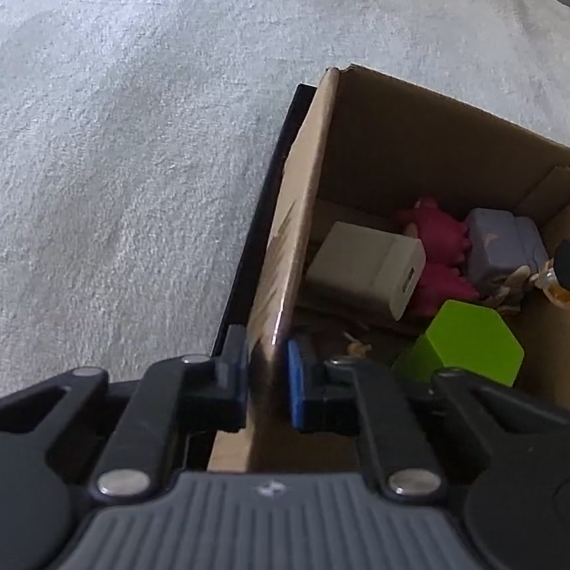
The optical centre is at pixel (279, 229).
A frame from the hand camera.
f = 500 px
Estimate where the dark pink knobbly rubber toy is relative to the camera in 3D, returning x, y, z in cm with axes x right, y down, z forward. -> 8.2, 1.0, 23.0
